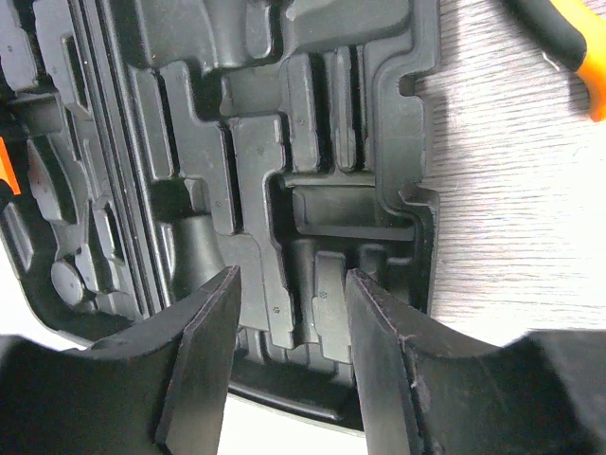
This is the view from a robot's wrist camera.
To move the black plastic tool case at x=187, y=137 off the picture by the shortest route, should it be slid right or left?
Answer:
Left
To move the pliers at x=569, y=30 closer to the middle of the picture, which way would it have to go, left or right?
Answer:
Left
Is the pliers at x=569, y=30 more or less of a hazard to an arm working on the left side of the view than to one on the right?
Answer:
Less
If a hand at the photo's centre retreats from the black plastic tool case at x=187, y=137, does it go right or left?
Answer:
Right
